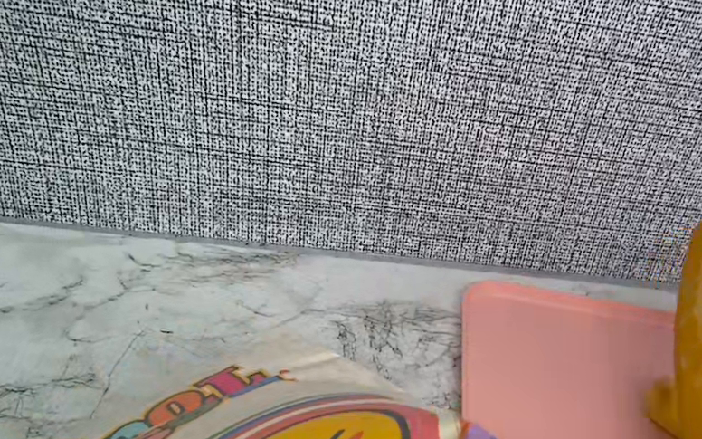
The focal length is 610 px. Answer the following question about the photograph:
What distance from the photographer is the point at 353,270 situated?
556 millimetres

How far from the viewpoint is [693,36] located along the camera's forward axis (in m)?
0.506

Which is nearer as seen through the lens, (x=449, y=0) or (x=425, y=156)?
(x=449, y=0)

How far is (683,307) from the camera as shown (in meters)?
0.353

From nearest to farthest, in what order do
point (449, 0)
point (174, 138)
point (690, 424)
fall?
point (690, 424), point (449, 0), point (174, 138)

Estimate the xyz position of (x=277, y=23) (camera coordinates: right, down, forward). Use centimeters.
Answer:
(-5.4, -14.0, 51.3)

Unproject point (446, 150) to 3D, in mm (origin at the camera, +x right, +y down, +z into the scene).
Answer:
(92, -55, 562)

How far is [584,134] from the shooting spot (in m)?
0.551

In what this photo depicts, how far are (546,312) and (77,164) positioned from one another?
437 millimetres

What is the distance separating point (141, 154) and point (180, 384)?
0.221 metres

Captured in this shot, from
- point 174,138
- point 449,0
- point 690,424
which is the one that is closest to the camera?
point 690,424

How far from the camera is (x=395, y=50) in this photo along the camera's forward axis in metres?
0.520

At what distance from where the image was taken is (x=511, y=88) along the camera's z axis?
0.533 meters

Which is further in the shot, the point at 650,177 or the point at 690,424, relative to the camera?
the point at 650,177

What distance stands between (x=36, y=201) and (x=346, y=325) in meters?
0.310

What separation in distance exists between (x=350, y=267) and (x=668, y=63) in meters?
0.322

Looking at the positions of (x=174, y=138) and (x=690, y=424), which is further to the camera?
(x=174, y=138)

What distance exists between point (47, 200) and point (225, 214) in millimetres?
158

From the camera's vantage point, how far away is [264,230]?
23.59 inches

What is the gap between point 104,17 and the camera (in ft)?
1.688

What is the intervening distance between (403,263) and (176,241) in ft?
0.701

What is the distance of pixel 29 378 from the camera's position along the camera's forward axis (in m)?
0.424

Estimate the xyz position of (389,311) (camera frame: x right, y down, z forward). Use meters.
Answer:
(0.036, 0.077, 0.515)
